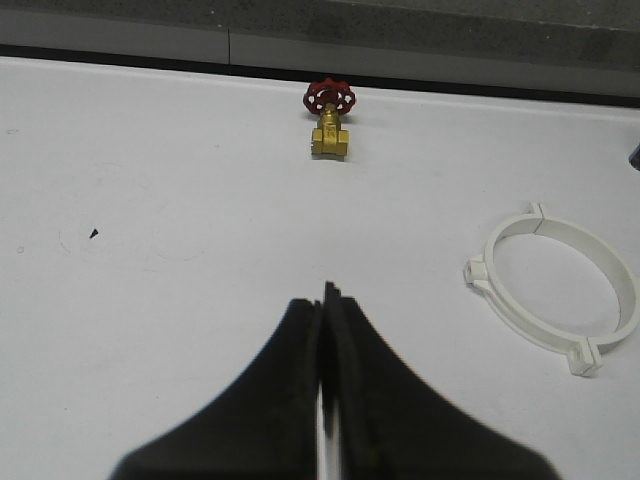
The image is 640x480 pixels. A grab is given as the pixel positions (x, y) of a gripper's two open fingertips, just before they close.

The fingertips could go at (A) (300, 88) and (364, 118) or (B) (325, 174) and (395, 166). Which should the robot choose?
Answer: A

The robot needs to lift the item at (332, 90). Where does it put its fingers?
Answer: [[303, 116], [367, 107]]

